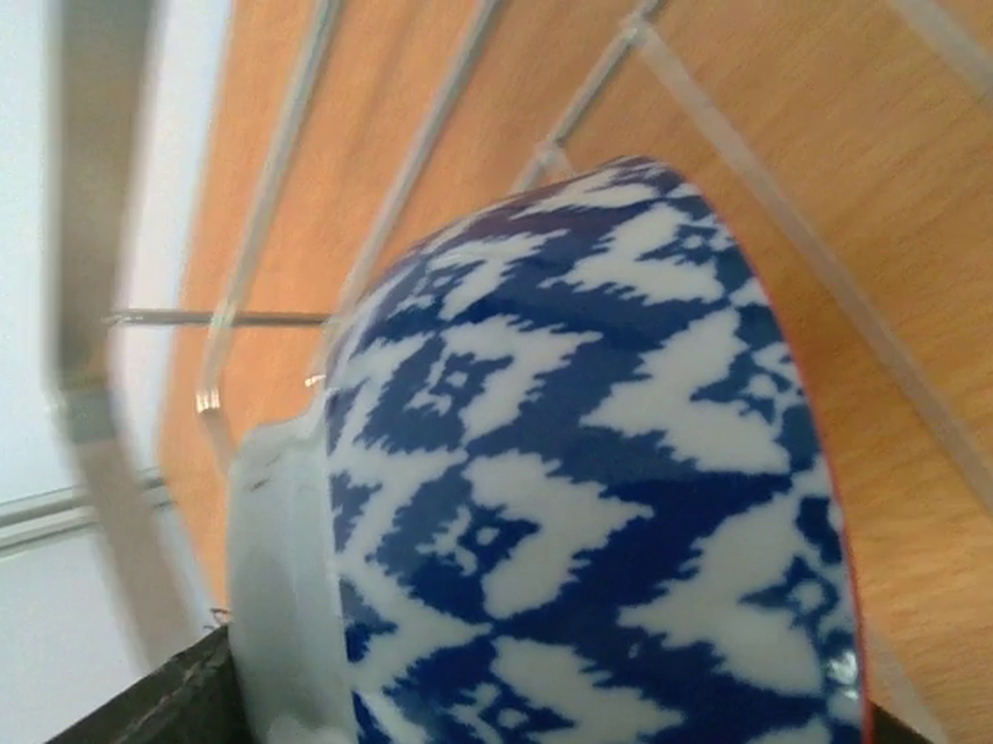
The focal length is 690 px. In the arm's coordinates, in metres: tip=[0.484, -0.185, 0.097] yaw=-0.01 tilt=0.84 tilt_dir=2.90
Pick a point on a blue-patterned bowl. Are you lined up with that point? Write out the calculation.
Blue-patterned bowl: at (582, 529)
Spot straight below the gripper: (494, 662)
Gap right in the image ≈ 0.028 m
Gap up in the image ≈ 0.034 m
Image right, in the arm's axes = (cos(yaw), sin(yaw)) = (cos(-0.01), sin(-0.01)) = (1.000, -0.010)
Image up, in the arm's axes = (-sin(yaw), cos(yaw)) = (0.010, 1.000)
Move = gap right × image right + gap up × image up = 0.028 × (1.000, -0.010) + 0.034 × (0.010, 1.000) = (0.028, 0.034) m
Target = tip + move = (0.484, -0.185) + (0.028, 0.034) = (0.512, -0.151) m
Length of the move = √(0.028² + 0.034²) = 0.044 m
Lined up (within 0.02 m)? 0.044 ≥ 0.02, so no
